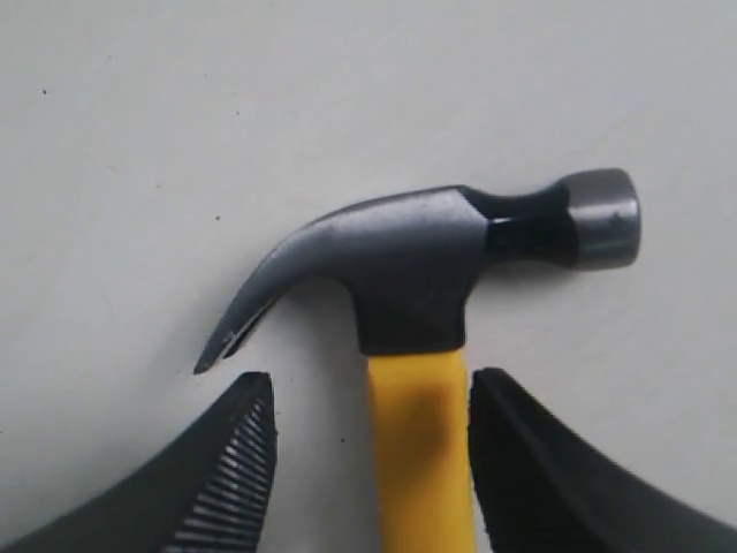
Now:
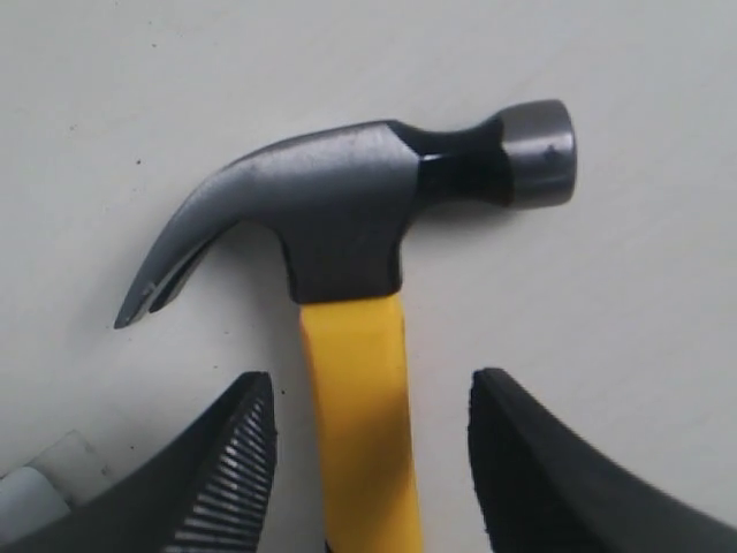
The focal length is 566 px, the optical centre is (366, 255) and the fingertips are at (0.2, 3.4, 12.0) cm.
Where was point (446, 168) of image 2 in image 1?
[513, 231]
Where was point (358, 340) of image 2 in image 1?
[423, 392]
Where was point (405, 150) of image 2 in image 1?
[474, 213]
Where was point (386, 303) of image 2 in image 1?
[451, 357]
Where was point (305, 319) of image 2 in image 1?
[372, 370]
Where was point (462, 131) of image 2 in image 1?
[529, 196]
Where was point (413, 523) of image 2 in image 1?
out of view
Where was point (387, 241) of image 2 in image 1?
[455, 297]
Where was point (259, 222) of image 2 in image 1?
[331, 277]
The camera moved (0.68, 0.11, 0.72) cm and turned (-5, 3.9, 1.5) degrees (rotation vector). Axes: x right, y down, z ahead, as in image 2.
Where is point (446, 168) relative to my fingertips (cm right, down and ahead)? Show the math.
Match in image 1: (513, 231)
Lens distortion: small
With the camera's turn undone = (513, 231) rotated by (5, -3.9, -1.5) degrees = (472, 179)
Parallax in x = 472 - 446 = 26 px
Pixels from centre = 472 - 366 = 106 px
Depth = (focal length * move right - pixels from centre * move ahead) / parallax = (566 * 0.68 - 106 * 0.72) / 26 = (384.88 - 76.32) / 26 = 308.56 / 26 = 11.9 cm
Right of the camera = (x - centre x) * depth / focal length = (446 - 366) * 11.9 / 566 = 1.7 cm
Down from the camera = (y - centre y) * depth / focal length = (168 - 255) * 11.9 / 566 = -1.8 cm
Offset = (right, down, depth) - fingertips = (1.7, -1.8, 11.9) - (0.2, 3.4, 12.0) = (1.5, -5.2, -0.1) cm
Between the fingers? no
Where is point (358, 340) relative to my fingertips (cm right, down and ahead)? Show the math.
Match in image 1: (423, 392)
Lens distortion: small
With the camera's turn undone = (423, 392) rotated by (5, -3.9, -1.5) degrees = (386, 339)
Parallax in x = 386 - 358 = 28 px
Pixels from centre = 386 - 366 = 20 px
Depth = (focal length * move right - pixels from centre * move ahead) / parallax = (566 * 0.68 - 20 * 0.72) / 28 = (384.88 - 14.4) / 28 = 370.48 / 28 = 13.2 cm
Right of the camera = (x - centre x) * depth / focal length = (358 - 366) * 13.2 / 566 = -0.2 cm
Down from the camera = (y - centre y) * depth / focal length = (340 - 255) * 13.2 / 566 = 2.0 cm
Offset = (right, down, depth) - fingertips = (-0.2, 2.0, 13.2) - (0.2, 3.4, 12.0) = (-0.4, -1.4, 1.2) cm
Between the fingers? no
